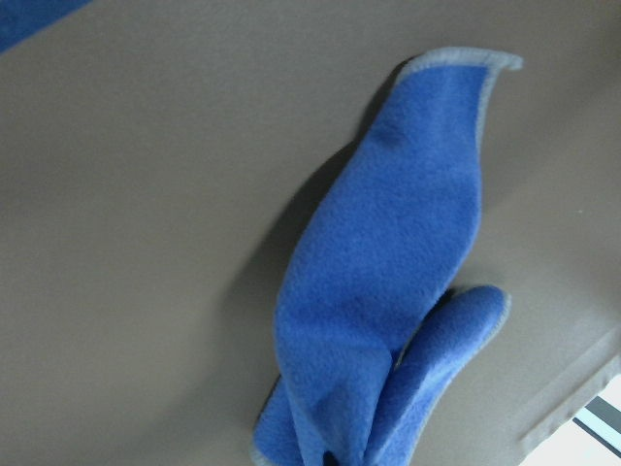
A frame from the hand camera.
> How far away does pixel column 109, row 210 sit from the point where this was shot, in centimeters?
14 centimeters
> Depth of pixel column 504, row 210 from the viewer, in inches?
9 inches
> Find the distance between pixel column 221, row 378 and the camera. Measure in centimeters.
19 centimeters
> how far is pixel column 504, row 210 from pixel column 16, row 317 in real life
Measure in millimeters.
210 millimeters
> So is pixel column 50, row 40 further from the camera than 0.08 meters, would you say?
yes
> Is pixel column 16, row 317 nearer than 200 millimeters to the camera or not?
yes
